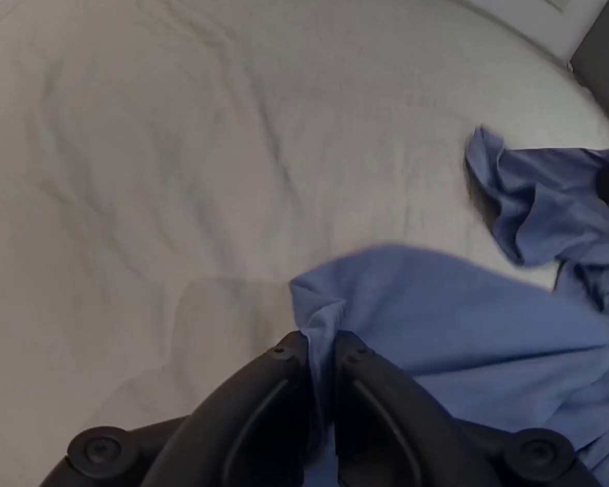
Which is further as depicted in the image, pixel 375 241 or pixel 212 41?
pixel 212 41

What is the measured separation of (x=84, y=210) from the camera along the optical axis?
0.449 ft

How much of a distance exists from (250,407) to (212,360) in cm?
6.4

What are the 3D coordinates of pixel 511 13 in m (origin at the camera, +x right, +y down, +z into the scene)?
(0.858, -0.934, 0.741)

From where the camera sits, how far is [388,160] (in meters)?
0.200

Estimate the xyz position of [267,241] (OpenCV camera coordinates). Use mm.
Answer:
(-19, -1, 154)

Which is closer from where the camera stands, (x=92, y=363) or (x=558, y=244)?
(x=92, y=363)

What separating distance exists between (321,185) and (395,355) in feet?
0.353

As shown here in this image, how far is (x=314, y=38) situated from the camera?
0.887 ft

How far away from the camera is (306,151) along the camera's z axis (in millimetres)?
187

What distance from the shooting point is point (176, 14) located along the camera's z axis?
253 millimetres

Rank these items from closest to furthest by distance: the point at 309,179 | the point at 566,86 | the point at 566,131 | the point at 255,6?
the point at 309,179
the point at 255,6
the point at 566,131
the point at 566,86

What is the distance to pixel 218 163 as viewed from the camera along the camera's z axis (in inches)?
6.65

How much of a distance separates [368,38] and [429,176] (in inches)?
9.12

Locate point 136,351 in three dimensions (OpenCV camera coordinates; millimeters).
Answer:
(-77, 51, 116)

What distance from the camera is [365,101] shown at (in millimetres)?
229

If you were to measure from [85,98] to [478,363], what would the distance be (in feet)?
1.101

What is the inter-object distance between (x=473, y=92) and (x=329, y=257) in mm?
313

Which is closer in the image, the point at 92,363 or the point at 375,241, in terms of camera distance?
the point at 92,363

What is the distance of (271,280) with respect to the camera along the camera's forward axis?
0.476 ft

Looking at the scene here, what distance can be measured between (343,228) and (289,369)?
0.098 metres

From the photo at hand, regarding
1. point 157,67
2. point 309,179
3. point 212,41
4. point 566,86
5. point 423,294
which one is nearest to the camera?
point 423,294

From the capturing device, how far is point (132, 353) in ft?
0.379
